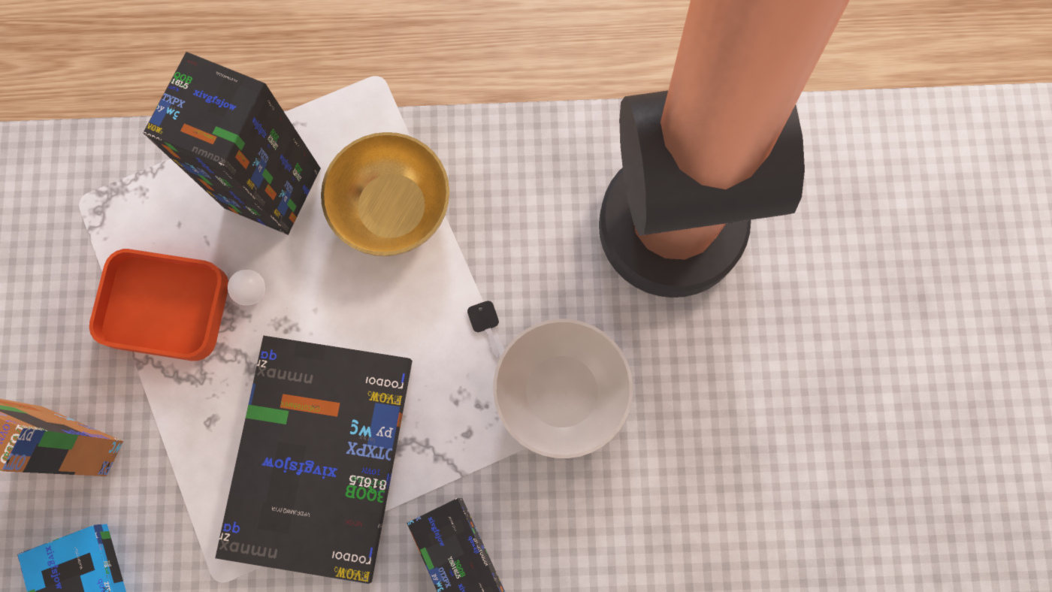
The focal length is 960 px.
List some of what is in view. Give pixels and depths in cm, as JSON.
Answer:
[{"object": "box", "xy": [234, 142], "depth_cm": 72.9}, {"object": "book", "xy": [315, 460], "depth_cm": 85.8}]

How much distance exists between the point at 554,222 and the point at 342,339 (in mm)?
230

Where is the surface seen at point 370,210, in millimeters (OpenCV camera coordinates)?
(-149, -82, 919)

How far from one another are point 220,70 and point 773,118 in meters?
0.423

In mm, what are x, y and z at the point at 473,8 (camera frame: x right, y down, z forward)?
(-106, -585, 1945)

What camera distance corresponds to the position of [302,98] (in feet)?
6.261

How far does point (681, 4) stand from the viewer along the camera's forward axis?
1943 mm

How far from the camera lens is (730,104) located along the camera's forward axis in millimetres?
566

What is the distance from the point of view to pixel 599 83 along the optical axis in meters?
1.909

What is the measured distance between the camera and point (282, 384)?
0.872m

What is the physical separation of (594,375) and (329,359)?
0.801ft

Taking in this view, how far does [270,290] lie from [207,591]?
278 mm

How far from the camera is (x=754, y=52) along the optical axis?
20.06 inches

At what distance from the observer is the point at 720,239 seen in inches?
34.58

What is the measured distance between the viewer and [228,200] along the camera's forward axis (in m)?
0.866

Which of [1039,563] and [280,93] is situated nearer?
[1039,563]

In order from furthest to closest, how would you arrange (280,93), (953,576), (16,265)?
(280,93)
(16,265)
(953,576)

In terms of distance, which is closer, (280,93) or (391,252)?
(391,252)
